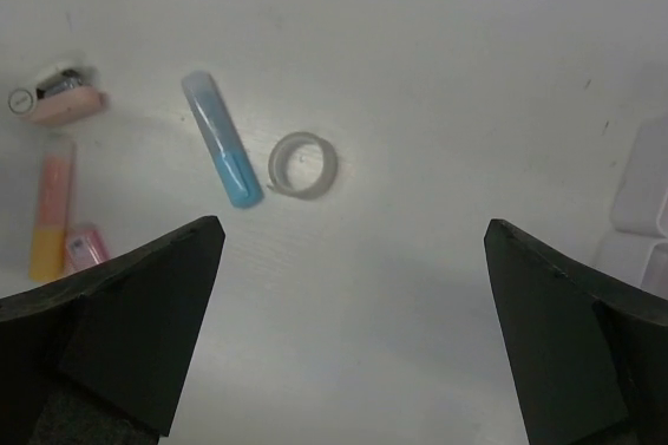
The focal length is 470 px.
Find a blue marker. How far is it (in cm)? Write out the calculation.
Position in the image: (236, 174)
Endpoints: (193, 72), (250, 206)
Size in pixels = √((250 − 193)² + (206 − 72)²) = 146 px
Real size ≈ 12.1 cm
Depth = focal length × real size ÷ size in pixels = 470 × 12.1 ÷ 146 = 39.0 cm
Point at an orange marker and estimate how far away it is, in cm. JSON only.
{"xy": [47, 247], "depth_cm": 37.3}
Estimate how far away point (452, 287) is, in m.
0.360
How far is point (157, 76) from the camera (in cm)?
39.2
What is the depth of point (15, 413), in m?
0.066
